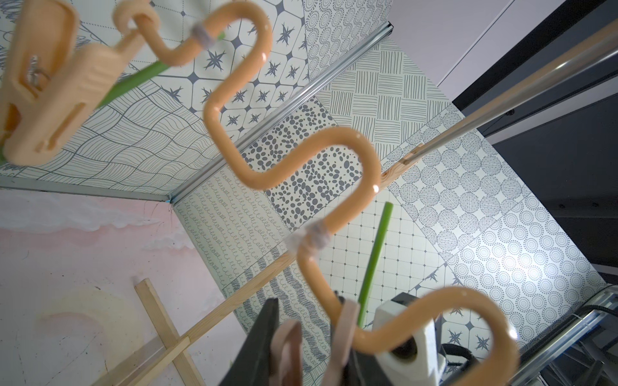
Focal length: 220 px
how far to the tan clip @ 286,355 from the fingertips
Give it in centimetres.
About 2.8 centimetres.

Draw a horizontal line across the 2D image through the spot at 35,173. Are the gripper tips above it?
No.

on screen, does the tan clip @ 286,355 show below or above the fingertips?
Below.

